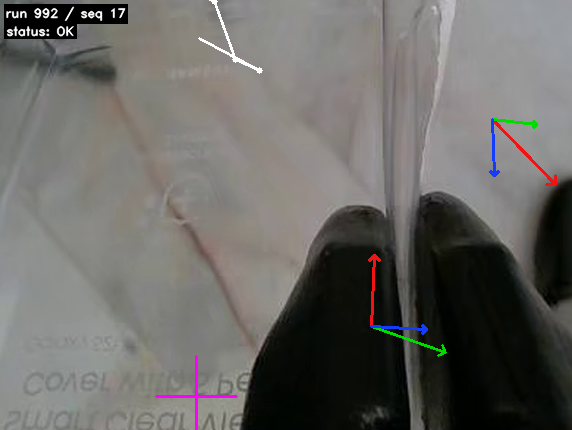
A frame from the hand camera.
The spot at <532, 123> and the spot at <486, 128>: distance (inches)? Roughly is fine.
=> about 2 inches
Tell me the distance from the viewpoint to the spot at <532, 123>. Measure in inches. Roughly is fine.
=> about 24 inches
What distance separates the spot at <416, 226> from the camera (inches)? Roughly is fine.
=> about 4 inches
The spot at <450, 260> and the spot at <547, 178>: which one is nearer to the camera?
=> the spot at <450, 260>
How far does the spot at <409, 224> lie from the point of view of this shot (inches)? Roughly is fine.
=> about 4 inches
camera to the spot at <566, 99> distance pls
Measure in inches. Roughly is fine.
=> about 24 inches
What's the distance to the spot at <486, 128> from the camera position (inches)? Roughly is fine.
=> about 24 inches
